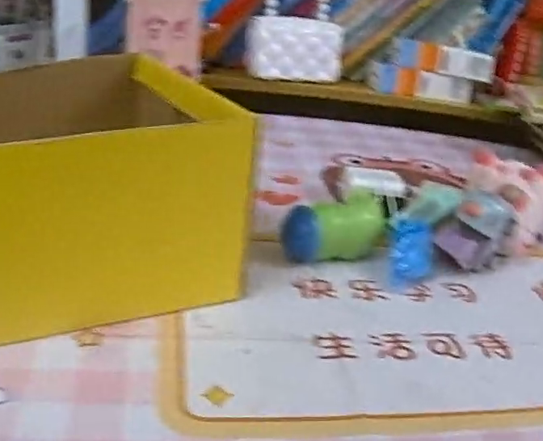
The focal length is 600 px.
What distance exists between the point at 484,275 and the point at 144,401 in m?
0.29

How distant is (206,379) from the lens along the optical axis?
30.3 cm

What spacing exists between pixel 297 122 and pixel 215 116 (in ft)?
1.34

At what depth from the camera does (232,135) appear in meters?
0.32

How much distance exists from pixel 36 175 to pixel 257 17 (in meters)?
0.56

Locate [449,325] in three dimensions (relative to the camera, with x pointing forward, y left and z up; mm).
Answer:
(380, -118, -66)

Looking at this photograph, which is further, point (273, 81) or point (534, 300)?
point (273, 81)

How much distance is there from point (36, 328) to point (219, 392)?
10.7cm

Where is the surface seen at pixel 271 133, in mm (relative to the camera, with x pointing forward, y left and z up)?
(705, -2, 102)

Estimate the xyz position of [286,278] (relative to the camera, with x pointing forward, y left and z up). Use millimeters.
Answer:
(406, -10, -39)

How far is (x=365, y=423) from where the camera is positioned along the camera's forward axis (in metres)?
0.29

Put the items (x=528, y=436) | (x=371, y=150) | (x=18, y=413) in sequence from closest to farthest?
(x=18, y=413), (x=528, y=436), (x=371, y=150)

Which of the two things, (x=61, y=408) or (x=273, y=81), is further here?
(x=273, y=81)

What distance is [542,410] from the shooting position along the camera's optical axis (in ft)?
1.02

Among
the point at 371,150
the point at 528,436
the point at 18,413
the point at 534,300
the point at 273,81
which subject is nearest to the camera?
the point at 18,413

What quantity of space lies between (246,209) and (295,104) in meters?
0.49

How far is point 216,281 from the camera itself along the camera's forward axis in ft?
1.18

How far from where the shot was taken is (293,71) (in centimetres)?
79.1

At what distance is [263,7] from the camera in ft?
2.60

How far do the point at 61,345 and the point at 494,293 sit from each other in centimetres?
30.5

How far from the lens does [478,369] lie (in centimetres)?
34.0

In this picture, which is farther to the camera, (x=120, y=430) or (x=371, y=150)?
(x=371, y=150)

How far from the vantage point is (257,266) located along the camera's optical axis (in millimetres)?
417
